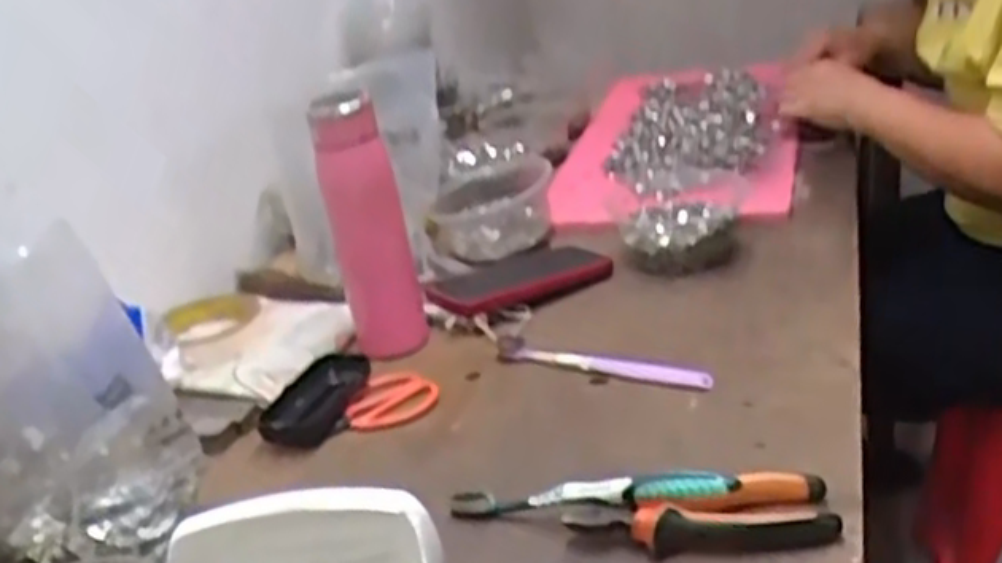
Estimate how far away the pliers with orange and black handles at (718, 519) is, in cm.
62.3
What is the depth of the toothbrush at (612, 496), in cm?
64.5
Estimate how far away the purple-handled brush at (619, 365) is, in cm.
83.5
